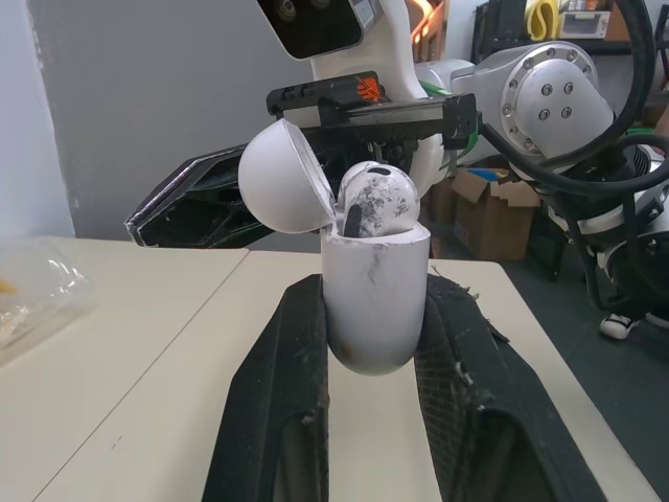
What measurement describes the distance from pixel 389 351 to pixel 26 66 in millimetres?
876

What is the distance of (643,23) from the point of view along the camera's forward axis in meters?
0.144

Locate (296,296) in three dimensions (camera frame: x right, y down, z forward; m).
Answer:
(-0.007, 0.009, 0.084)

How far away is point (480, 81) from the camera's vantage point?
8.66 inches

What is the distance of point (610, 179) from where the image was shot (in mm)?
228

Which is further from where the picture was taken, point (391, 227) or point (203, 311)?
point (203, 311)

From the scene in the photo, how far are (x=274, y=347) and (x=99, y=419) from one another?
12.46 inches

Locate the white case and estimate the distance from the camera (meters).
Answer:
[374,303], 0.075 meters

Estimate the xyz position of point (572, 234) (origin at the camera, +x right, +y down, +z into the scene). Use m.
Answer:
(0.155, -0.013, 0.266)

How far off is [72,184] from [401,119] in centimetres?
84.2

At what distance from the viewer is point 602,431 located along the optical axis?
0.309m

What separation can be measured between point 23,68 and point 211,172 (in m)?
0.805

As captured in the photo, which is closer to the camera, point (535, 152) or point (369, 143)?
point (369, 143)

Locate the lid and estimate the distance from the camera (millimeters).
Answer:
[277,173], 83 millimeters

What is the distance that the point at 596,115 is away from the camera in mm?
214

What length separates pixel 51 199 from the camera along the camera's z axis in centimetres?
75.6

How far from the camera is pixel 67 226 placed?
2.610 ft

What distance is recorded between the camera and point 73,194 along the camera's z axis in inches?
31.33

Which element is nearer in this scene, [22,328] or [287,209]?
[287,209]
